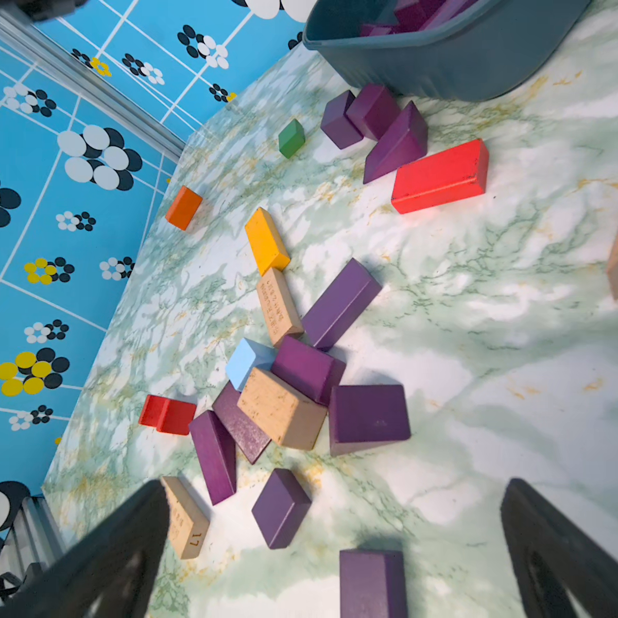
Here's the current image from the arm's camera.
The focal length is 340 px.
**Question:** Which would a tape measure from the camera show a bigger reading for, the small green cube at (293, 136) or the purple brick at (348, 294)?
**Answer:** The small green cube.

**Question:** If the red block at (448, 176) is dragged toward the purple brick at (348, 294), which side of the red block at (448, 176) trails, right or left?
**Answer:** Right.

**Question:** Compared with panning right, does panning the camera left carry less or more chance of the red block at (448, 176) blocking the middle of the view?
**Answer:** Less.

